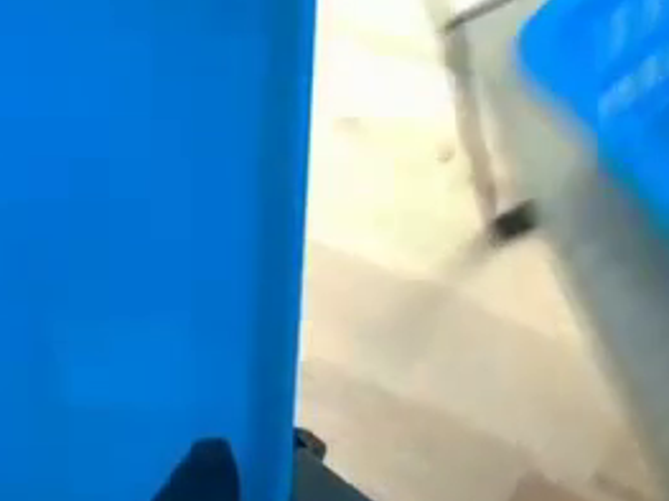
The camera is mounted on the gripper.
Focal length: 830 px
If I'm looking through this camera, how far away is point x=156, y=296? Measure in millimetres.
165 millimetres
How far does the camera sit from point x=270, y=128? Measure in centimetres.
7.1 centimetres
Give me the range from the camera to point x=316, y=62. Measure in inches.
15.9 inches
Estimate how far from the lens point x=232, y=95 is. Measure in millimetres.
153 millimetres
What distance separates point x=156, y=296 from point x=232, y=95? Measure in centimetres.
4.3 centimetres
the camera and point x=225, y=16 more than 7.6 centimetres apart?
yes
